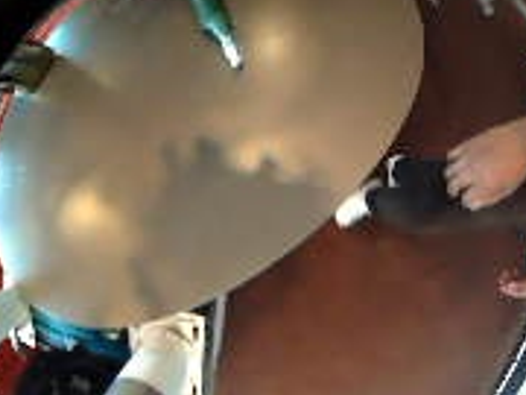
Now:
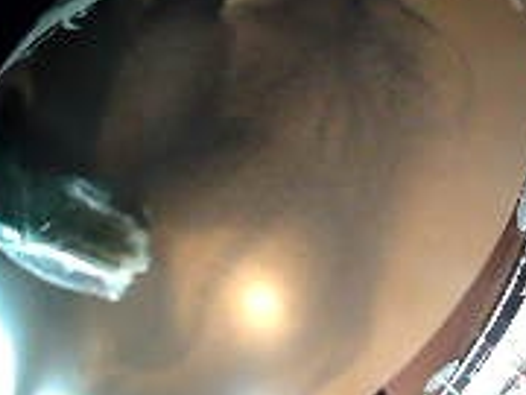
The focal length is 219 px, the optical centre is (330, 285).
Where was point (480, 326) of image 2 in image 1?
[495, 381]
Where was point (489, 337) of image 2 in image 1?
[504, 393]
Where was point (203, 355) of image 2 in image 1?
[241, 150]
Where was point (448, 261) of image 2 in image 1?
[349, 147]
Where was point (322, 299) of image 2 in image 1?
[288, 142]
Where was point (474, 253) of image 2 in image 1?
[368, 149]
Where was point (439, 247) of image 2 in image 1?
[341, 138]
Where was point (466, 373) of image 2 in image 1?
out of view
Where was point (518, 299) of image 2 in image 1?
out of view
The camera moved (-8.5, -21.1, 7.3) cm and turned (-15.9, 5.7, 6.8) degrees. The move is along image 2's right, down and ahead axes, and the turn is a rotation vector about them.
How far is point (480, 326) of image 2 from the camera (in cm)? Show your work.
Same point in image 1: (495, 381)
Lens distortion: too large to triangulate
Depth by eye ≈ 239.9 cm
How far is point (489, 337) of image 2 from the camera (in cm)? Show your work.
Same point in image 1: (504, 393)
Lens distortion: too large to triangulate
Depth by eye ≈ 244.5 cm
